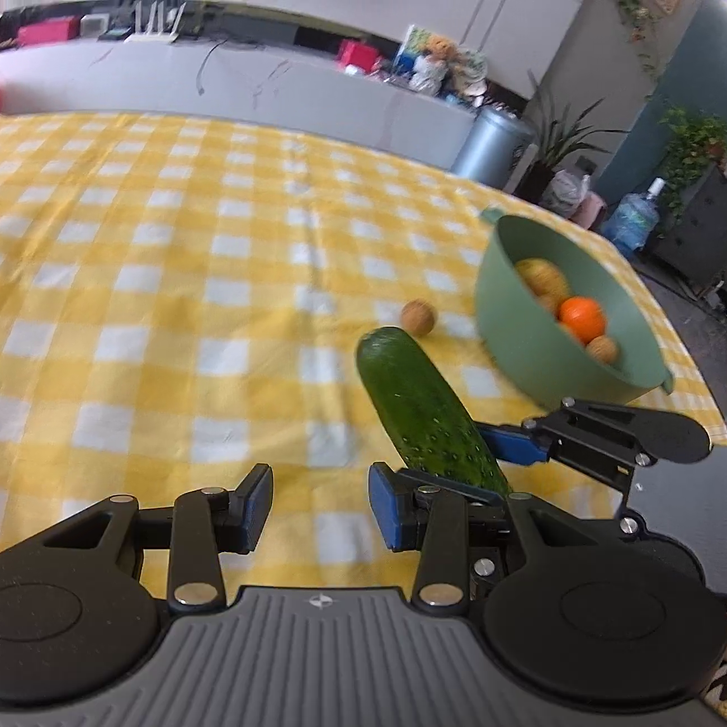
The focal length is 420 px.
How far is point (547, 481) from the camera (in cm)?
25.7
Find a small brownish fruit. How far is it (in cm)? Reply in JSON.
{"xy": [419, 316], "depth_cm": 29.2}
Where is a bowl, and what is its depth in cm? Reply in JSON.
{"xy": [534, 352], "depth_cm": 25.9}
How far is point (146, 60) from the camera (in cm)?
114.0
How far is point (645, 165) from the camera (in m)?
1.831
